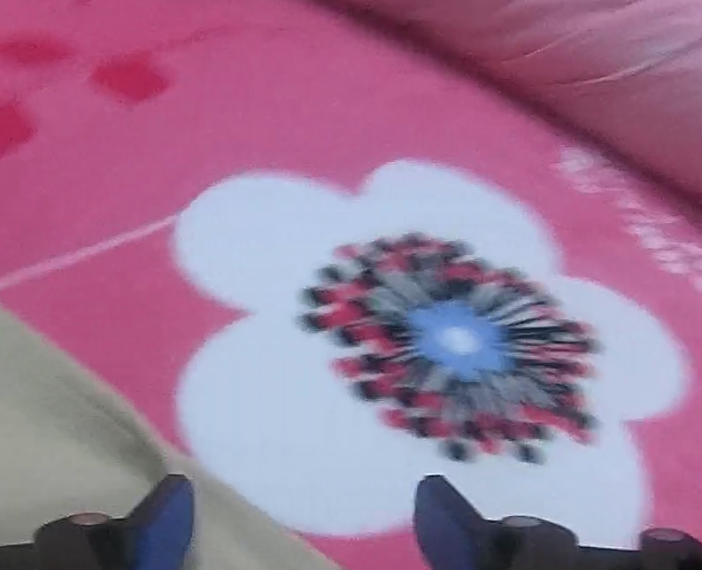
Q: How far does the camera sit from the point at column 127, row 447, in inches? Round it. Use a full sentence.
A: Seen from the camera, the point at column 127, row 447 lies at a depth of 8in.
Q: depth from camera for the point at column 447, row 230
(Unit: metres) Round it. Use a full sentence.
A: The camera is separated from the point at column 447, row 230 by 0.34m.
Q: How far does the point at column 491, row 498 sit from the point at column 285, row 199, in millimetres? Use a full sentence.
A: The direct distance between the point at column 285, row 199 and the point at column 491, row 498 works out to 171mm.
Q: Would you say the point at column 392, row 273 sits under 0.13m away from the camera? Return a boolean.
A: false
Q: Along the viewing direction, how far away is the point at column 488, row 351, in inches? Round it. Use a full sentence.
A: The point at column 488, row 351 appears at a camera distance of 12in.
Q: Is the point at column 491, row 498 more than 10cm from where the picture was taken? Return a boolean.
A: true
